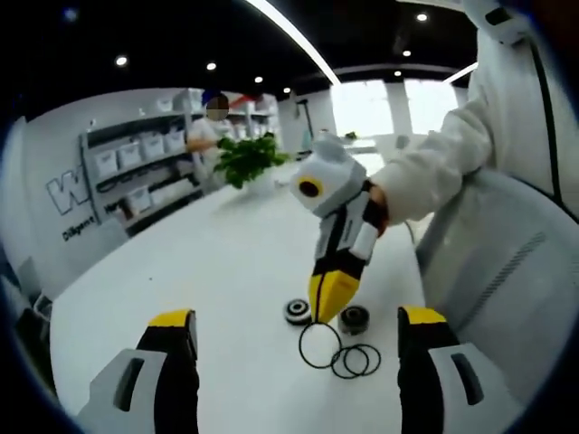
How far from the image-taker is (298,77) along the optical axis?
12.743 feet

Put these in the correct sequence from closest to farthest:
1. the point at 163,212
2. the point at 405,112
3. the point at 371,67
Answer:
the point at 163,212
the point at 371,67
the point at 405,112

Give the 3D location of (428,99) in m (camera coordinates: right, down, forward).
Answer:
(3.586, -3.267, 3.395)

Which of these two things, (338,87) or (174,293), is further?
(338,87)

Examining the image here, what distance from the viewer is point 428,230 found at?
308mm

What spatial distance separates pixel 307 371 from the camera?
0.170 metres

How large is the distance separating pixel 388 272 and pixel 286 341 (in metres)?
0.200

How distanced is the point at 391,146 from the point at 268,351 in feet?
17.590

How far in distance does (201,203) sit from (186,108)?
191.8 cm

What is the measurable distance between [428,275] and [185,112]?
9.272 feet

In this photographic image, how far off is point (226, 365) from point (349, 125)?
5427 millimetres

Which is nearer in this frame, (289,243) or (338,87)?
(289,243)

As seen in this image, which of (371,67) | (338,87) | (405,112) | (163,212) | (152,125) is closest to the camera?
(152,125)

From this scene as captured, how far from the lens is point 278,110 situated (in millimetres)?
4870

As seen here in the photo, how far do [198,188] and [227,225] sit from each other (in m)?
2.105

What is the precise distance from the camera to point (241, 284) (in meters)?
0.341

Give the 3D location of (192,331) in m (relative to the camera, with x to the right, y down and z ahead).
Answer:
(-0.055, 0.059, 0.081)

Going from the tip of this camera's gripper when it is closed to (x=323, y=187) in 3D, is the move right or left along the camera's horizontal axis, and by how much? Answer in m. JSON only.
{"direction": "right", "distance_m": 0.028}

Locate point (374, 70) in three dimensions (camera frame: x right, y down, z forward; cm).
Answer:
(212.9, -401.7, 359.0)

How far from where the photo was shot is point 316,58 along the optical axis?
8.200 ft

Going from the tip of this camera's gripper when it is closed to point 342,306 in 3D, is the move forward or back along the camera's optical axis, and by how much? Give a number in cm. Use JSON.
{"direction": "forward", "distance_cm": 3.9}

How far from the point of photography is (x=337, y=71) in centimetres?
361.6

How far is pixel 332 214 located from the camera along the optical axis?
0.756ft

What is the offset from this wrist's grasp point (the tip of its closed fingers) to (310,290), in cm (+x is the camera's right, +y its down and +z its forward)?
(1.3, 1.0, 6.7)

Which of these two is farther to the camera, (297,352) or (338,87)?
(338,87)

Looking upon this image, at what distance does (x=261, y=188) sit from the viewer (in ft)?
2.912

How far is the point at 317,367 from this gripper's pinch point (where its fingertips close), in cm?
12.4
